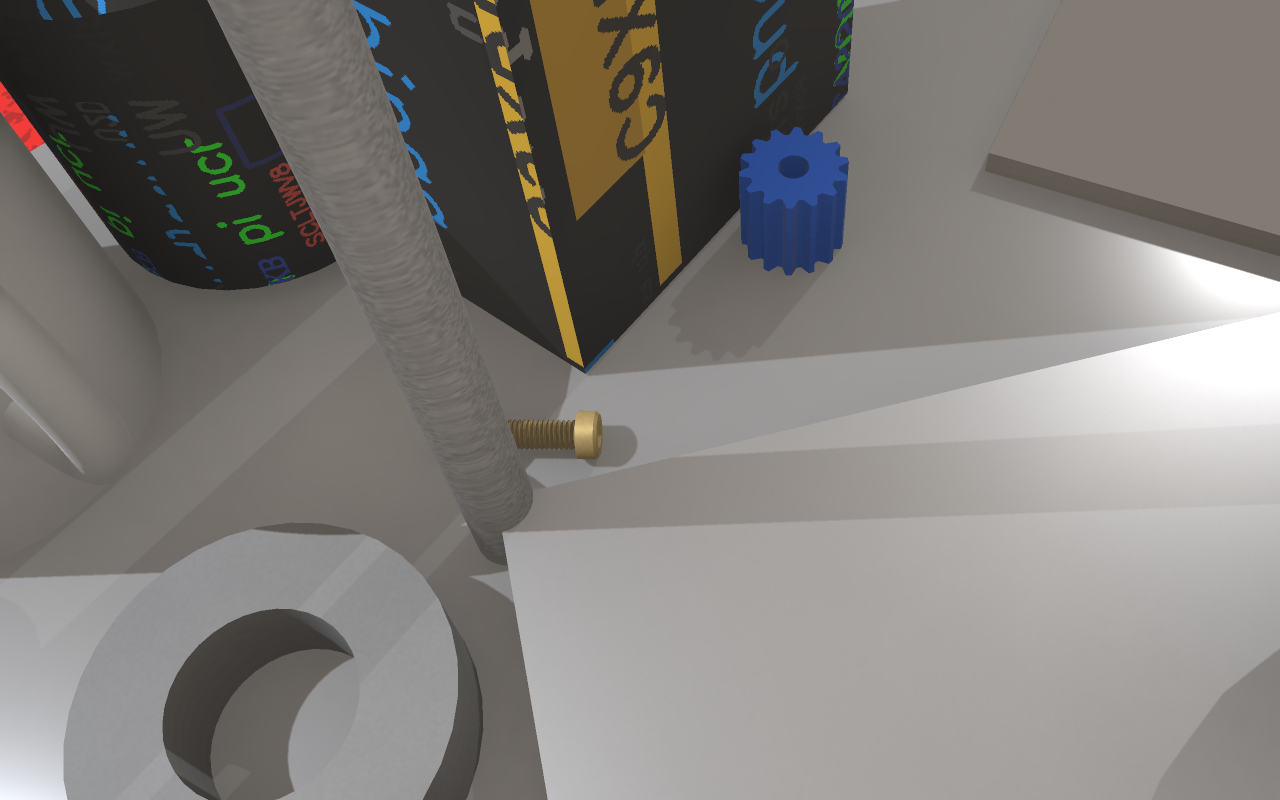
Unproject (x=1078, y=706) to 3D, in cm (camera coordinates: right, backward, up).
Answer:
(6.7, -18.0, -4.7)

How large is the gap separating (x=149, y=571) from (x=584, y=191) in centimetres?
11.0

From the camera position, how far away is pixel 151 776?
0.598 feet

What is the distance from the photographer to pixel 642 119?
206 millimetres

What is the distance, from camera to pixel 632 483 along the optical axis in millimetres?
208

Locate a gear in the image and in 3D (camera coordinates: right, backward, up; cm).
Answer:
(793,200), at (3.0, -23.0, 3.9)

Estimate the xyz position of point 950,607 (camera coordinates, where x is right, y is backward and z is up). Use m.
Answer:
(0.050, -0.190, -0.034)

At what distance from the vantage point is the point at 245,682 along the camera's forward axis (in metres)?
0.21

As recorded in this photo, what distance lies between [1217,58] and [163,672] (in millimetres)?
248

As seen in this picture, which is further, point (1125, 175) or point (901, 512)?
point (1125, 175)

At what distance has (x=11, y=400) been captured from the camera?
8.12 inches

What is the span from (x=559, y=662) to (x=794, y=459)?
54 millimetres

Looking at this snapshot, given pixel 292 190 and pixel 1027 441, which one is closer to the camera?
pixel 1027 441

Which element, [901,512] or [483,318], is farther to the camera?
[483,318]

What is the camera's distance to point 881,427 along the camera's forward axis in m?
0.21

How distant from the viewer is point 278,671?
0.21 meters

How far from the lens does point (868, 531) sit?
199 millimetres

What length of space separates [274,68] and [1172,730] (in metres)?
0.15
